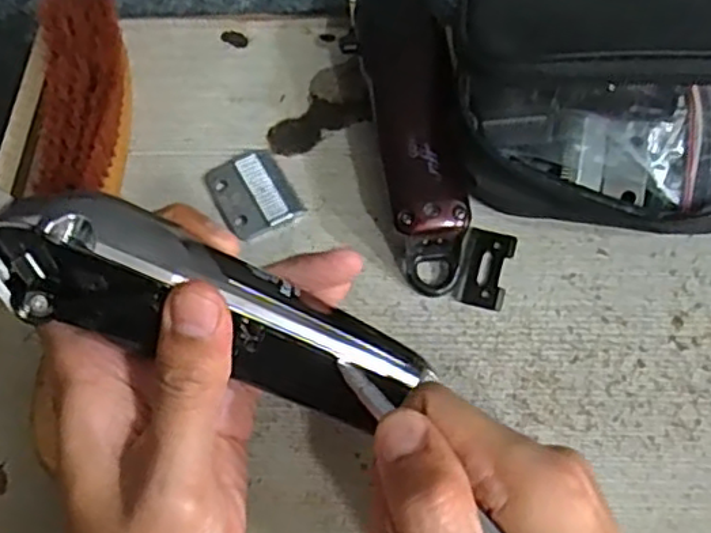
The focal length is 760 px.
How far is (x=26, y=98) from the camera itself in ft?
1.324

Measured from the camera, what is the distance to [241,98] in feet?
1.361

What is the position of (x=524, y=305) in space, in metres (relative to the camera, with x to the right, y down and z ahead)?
(0.077, 0.018, 0.347)

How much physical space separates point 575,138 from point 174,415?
0.737 feet

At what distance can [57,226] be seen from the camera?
0.228 metres

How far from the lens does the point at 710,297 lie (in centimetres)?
34.5

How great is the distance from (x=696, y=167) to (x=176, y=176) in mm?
249

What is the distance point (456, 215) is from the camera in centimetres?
33.6

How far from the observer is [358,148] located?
394 millimetres

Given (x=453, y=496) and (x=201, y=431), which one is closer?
(x=453, y=496)

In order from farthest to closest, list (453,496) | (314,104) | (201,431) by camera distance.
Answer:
(314,104), (201,431), (453,496)

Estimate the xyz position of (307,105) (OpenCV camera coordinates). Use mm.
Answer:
(-26, -87, 411)

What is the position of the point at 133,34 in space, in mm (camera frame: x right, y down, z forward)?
(-128, -134, 437)

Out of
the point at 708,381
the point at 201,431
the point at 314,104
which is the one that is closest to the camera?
the point at 201,431

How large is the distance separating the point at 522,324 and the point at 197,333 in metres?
0.165

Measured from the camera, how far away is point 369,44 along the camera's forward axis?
38.2 centimetres

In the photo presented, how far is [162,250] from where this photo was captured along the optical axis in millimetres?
242

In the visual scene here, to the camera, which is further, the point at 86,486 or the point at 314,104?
the point at 314,104

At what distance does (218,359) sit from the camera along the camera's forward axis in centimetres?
23.8

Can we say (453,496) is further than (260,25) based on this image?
No

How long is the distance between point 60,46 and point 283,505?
25.7 cm

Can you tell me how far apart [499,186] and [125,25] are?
23.9cm

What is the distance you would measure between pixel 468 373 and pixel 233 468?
0.110 m
